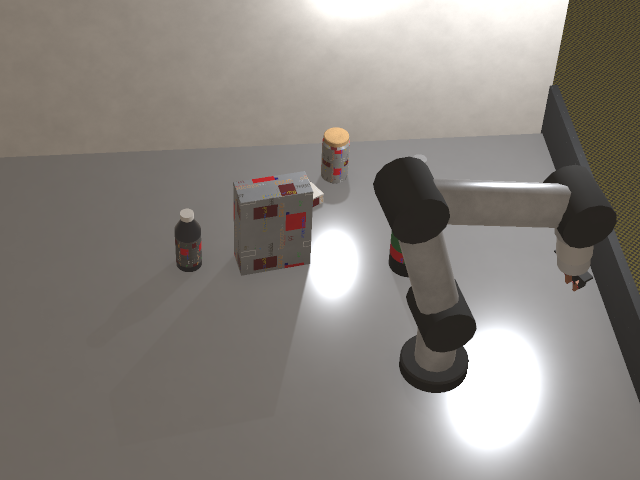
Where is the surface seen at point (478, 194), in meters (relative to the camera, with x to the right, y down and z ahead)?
(0.290, -0.083, 2.436)

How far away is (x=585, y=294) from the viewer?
296.6 centimetres

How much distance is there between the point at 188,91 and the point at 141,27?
216 millimetres

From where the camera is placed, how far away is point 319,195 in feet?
10.267

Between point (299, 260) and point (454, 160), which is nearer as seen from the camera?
point (299, 260)

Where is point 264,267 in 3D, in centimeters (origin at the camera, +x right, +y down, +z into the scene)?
(-12.4, 6.1, 297.2)

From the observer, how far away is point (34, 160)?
10.590ft

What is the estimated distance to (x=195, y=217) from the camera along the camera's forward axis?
10.179ft

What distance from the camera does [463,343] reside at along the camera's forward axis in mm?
2670

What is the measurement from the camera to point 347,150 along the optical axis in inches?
123.80

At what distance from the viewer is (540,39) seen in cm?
322.6

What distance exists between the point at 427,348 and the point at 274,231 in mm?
445

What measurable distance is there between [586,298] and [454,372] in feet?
1.335

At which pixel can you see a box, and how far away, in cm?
[272, 222], 288.3 cm

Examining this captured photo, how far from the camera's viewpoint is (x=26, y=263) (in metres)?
2.975

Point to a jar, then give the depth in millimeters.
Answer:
(335, 155), 3136 millimeters

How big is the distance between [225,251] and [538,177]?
80.0 centimetres

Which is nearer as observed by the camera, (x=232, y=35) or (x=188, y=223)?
(x=188, y=223)

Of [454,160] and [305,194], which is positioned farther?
[454,160]
